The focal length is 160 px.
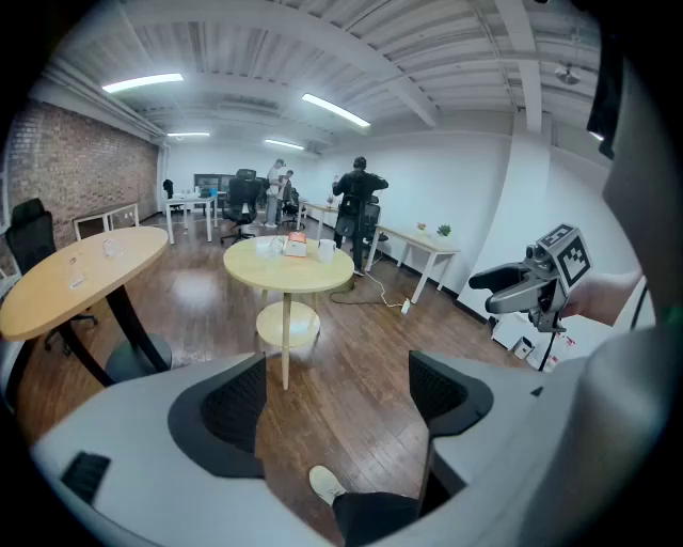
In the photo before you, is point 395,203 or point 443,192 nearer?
point 443,192

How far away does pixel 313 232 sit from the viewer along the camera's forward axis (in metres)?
4.207

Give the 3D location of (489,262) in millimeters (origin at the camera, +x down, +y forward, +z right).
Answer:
(-89, 1655, 1889)

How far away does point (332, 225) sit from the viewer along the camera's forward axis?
4.998m

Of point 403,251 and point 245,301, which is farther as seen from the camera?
point 403,251

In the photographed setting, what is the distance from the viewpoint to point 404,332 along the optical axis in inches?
55.27

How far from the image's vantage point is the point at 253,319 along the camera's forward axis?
1.181 meters

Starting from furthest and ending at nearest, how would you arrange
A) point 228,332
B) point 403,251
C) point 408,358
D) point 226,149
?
point 226,149 → point 403,251 → point 408,358 → point 228,332

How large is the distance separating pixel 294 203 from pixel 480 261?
4.436 metres

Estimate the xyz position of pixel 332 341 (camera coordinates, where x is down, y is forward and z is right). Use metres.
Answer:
(0.557, 1.182, -0.078)

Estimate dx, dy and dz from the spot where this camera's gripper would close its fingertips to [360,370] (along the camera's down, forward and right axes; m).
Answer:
(0.635, 0.881, 0.112)

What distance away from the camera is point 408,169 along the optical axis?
8.602 ft

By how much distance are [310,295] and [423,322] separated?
49.30 inches

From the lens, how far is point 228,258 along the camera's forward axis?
0.567 meters

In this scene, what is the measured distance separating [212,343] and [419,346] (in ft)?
5.352

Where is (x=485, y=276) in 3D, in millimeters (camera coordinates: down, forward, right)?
(13, 248, 271)

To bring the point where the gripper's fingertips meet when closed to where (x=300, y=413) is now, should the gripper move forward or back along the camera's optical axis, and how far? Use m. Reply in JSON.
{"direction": "forward", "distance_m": 0.557}

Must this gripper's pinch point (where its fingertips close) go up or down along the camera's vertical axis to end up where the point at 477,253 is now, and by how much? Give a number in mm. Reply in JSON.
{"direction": "up", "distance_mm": 278}

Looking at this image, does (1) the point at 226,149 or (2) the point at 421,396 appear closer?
(2) the point at 421,396

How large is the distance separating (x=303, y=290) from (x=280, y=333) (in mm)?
486

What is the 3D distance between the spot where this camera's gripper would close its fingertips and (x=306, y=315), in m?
0.948

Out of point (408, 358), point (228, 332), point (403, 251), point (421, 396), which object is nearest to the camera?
point (421, 396)

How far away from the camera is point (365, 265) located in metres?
2.806

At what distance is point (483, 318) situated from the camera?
171.2 cm

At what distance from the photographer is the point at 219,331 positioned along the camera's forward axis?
0.980 m

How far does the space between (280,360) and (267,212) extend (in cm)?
372.4

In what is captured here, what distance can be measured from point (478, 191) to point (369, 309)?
2.270 metres
